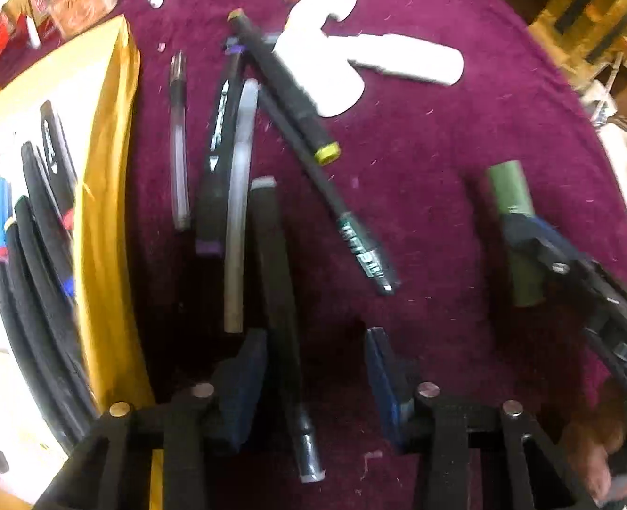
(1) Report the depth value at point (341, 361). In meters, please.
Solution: Depth: 0.128 m.
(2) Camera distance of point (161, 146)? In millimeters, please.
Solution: Approximately 144 mm.
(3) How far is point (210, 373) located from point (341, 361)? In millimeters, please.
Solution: About 61 mm.
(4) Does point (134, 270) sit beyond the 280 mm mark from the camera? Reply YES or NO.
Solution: NO
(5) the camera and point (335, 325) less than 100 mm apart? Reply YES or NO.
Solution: NO
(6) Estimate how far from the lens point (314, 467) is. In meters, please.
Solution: Depth: 0.108 m.
